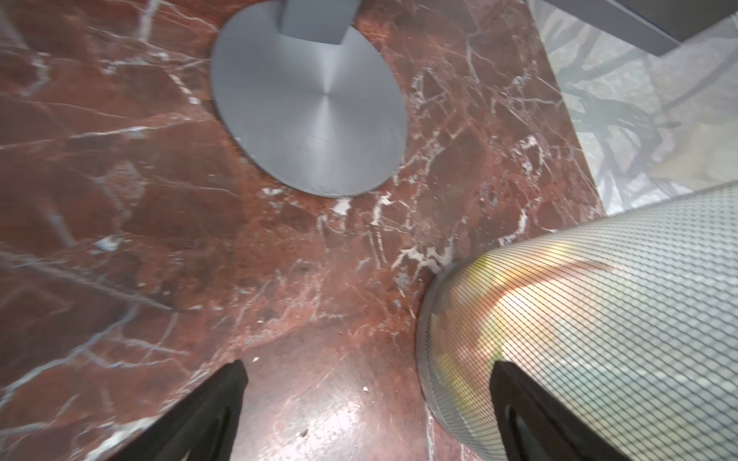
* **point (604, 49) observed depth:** 52.9 cm.
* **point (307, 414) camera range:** 20.5 cm.
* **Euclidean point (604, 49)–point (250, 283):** 76.9 cm.
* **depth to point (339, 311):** 23.4 cm.
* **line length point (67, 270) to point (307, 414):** 18.6 cm.
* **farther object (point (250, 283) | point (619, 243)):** Point (250, 283).
